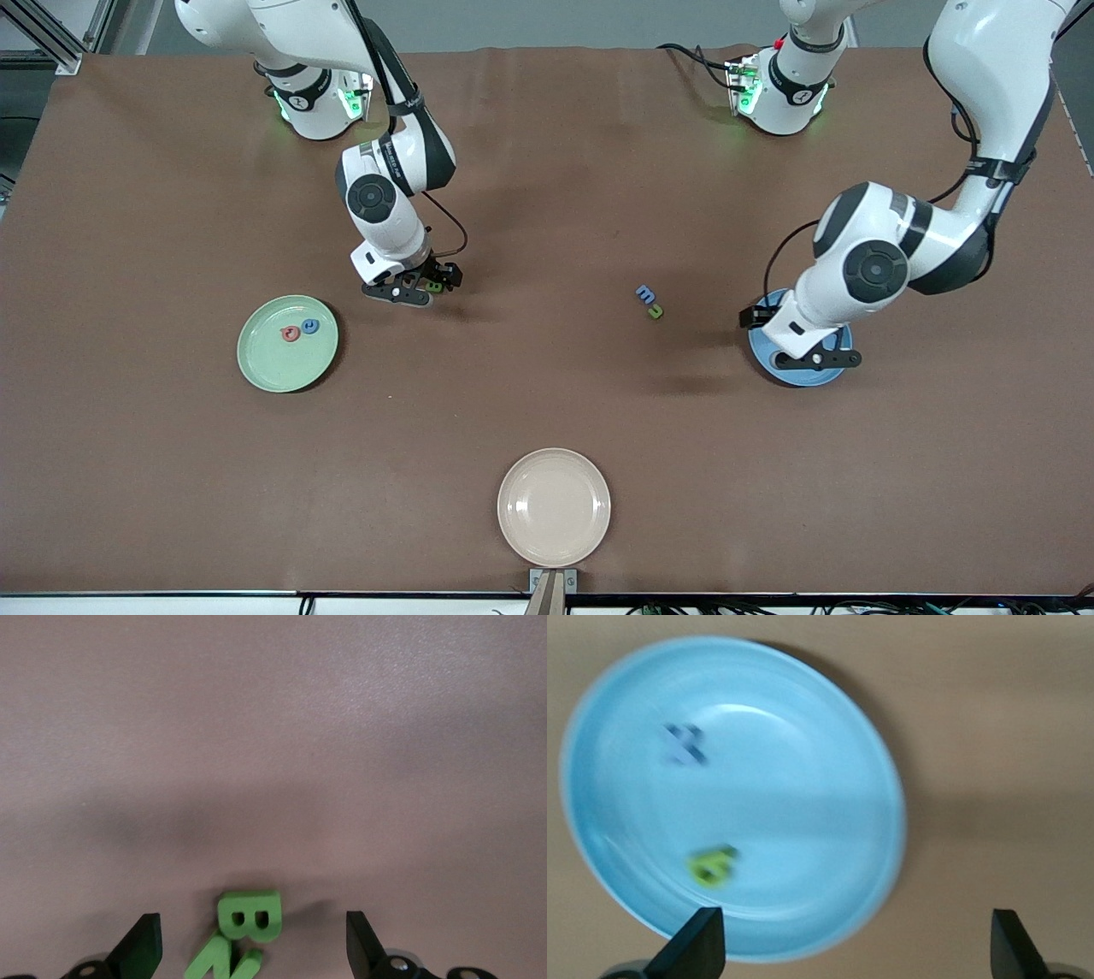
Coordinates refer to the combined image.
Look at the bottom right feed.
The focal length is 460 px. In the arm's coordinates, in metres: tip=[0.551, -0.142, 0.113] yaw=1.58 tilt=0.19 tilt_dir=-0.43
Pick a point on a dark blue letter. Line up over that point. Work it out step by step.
Dark blue letter: pixel (684, 745)
Where the gripper would land: (881, 826)
Offset right in the image ≈ -0.117 m
Offset up in the image ≈ 0.046 m
Image right, in the arm's axes = (cos(yaw), sin(yaw)) = (cos(1.58), sin(1.58)) = (-0.009, 1.000)
Image up, in the arm's axes = (-sin(yaw), cos(yaw)) = (-1.000, -0.009)
Move = offset right × image right + offset up × image up = -0.117 × (-0.009, 1.000) + 0.046 × (-1.000, -0.009) = (-0.045, -0.117) m
Goal = tip + move = (0.551, -0.142) + (-0.045, -0.117) = (0.506, -0.259) m
Distance to move = √((-0.045)² + (-0.117)²) = 0.125 m
Already lined up (within 0.02 m)? 0.125 ≥ 0.02, so no
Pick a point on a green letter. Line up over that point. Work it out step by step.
Green letter: pixel (713, 866)
Where the gripper would land: (881, 826)
Offset right in the image ≈ -0.109 m
Offset up in the image ≈ -0.033 m
Image right, in the arm's axes = (cos(yaw), sin(yaw)) = (cos(1.58), sin(1.58)) = (-0.009, 1.000)
Image up, in the arm's axes = (-sin(yaw), cos(yaw)) = (-1.000, -0.009)
Move = offset right × image right + offset up × image up = -0.109 × (-0.009, 1.000) + (-0.033) × (-1.000, -0.009) = (0.034, -0.109) m
Goal = tip + move = (0.551, -0.142) + (0.034, -0.109) = (0.585, -0.251) m
Distance to move = √(0.034² + (-0.109)²) = 0.114 m
Already lined up (within 0.02 m)? 0.114 ≥ 0.02, so no
